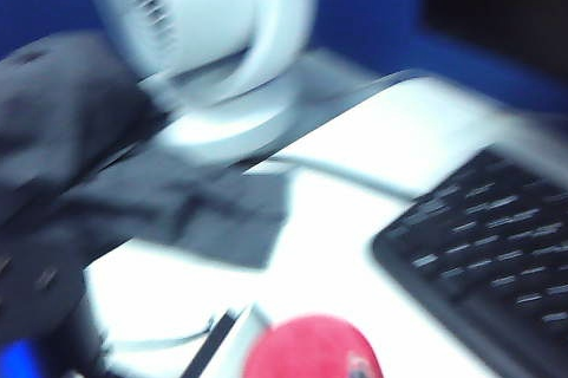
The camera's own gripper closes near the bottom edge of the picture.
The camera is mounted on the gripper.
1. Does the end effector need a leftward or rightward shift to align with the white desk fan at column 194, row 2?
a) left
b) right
a
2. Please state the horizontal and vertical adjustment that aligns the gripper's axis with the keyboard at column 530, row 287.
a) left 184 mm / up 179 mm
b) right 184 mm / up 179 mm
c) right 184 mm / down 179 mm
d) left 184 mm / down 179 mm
c
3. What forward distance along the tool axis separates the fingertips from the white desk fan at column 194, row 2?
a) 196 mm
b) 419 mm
b
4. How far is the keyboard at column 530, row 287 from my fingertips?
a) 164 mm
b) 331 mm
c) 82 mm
b
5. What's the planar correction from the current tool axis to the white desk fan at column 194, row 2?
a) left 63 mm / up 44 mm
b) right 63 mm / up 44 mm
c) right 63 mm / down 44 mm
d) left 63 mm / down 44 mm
d
